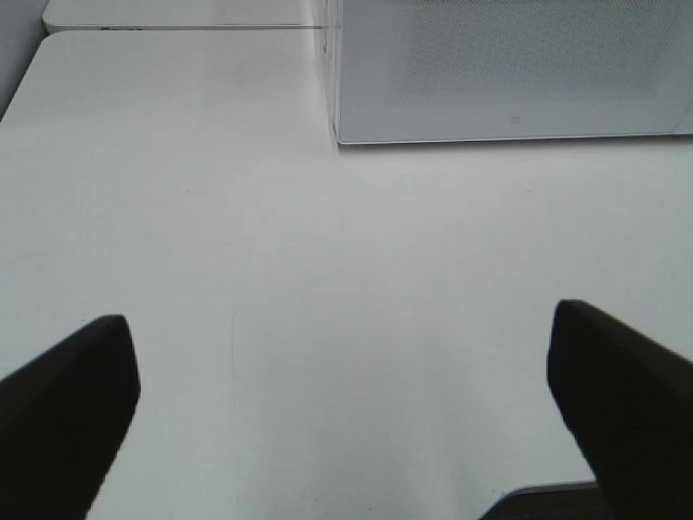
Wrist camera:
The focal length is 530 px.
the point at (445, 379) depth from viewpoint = 38.3 centimeters.
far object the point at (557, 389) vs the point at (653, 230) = The point at (653, 230).
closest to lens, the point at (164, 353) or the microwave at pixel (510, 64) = The point at (164, 353).
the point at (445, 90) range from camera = 48.8 centimeters.
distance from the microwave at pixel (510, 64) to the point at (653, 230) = 19.5 centimeters.
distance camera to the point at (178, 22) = 70.1 centimeters.
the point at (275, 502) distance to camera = 32.8 centimeters.
